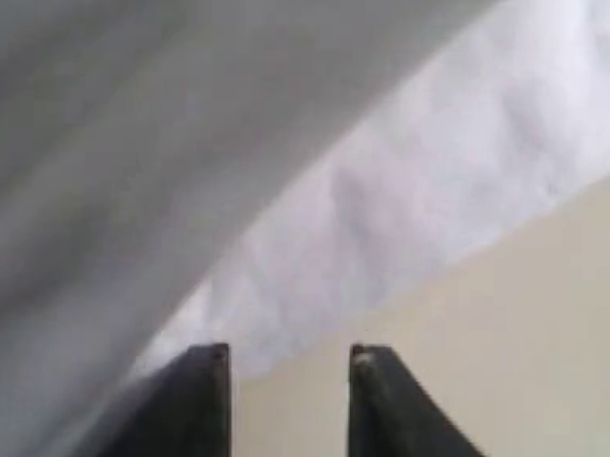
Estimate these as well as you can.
Depth-wise, how much farther is the spot at pixel (x=513, y=283) than the spot at pixel (x=225, y=416)?

2.1 inches

Depth-wise, how much farther is the spot at pixel (x=489, y=176) than the spot at pixel (x=202, y=422)?

2.6 inches

Depth-wise, how much farther is the spot at pixel (x=607, y=222) than the spot at pixel (x=267, y=392)?

1.6 inches

What distance separates the spot at pixel (x=467, y=397) from the camera?

6.5 inches

distance the spot at pixel (x=513, y=283) and the spot at pixel (x=489, y=176)

0.9 inches

distance the spot at pixel (x=607, y=222) and the spot at pixel (x=267, y=392)

3.6 inches

The spot at pixel (x=467, y=397) and the spot at pixel (x=225, y=416): distance?

2.7 inches

